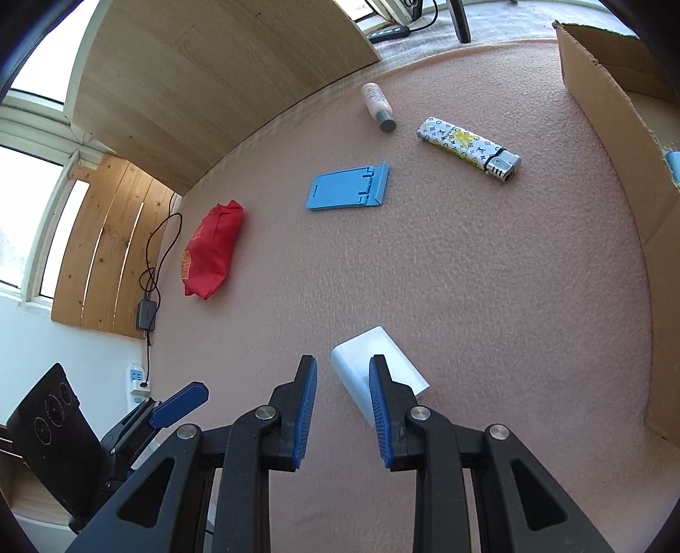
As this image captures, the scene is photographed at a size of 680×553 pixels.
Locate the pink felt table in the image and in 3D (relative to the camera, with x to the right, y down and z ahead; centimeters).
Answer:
[489,263], at (8.5, -1.8, 13.3)

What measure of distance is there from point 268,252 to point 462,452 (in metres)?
0.239

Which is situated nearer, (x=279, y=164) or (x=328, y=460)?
(x=328, y=460)

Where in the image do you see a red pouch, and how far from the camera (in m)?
[213, 251], 0.267 m

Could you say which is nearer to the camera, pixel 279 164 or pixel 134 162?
pixel 279 164

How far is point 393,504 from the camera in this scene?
0.429 ft

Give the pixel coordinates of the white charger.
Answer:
(398,362)

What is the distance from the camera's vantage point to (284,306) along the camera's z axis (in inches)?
8.83

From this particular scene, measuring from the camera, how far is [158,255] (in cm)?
55.5

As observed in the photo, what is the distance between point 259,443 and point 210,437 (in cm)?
1.9

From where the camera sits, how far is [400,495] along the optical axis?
130mm

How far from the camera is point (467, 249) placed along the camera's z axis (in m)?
0.143

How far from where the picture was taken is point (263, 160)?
1.031 ft

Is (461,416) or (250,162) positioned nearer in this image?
(461,416)

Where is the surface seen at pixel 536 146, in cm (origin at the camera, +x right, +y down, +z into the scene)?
(13.3, -10.1, 11.9)

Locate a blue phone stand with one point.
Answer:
(349, 187)

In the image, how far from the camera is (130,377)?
1.495 ft

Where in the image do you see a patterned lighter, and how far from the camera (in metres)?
(468, 142), 0.140 metres

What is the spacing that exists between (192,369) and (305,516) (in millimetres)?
251

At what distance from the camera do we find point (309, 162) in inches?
9.84

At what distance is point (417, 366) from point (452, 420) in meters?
0.040

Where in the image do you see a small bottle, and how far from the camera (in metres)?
[376,104], 0.188 metres

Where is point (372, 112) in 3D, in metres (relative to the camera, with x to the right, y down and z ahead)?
(0.028, -0.163, 0.192)
